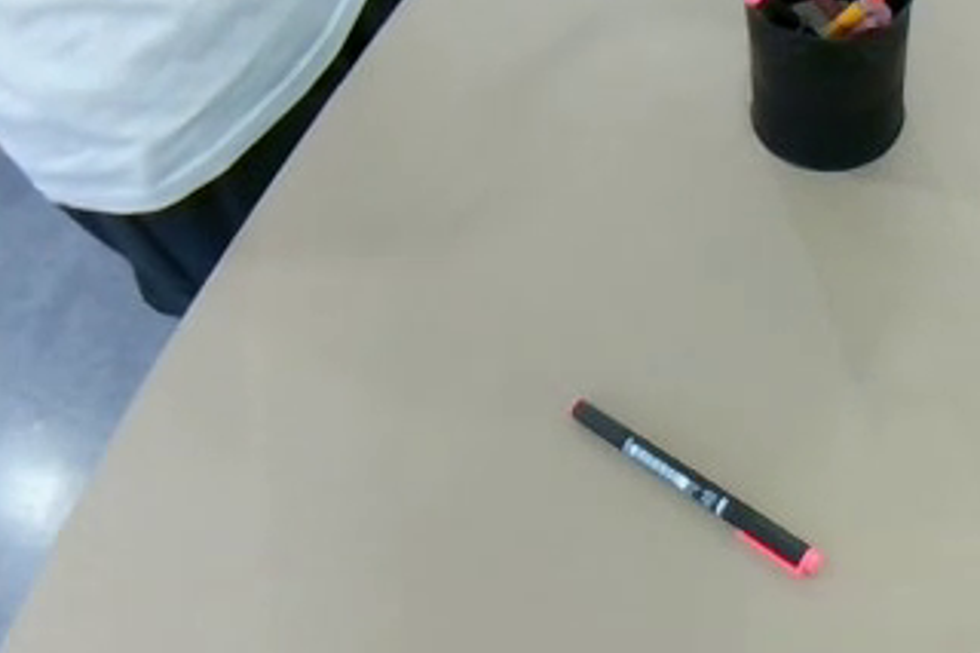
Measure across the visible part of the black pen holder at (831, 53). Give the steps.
Physical size ≈ 7.2 cm
Edge pixels: (751, 44), (904, 44)
Apparent size = 904 - 751 = 153 px
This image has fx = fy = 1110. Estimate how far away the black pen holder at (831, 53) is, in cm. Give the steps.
Depth = focal length * physical size / apparent size = 1110 * 7.2 / 153 = 52.2 cm
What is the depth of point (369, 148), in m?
0.607
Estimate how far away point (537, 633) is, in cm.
47.9
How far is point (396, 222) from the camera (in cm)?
58.3
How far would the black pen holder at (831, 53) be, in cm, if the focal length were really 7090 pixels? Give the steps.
Depth = focal length * physical size / apparent size = 7090 * 7.2 / 153 = 333.6 cm
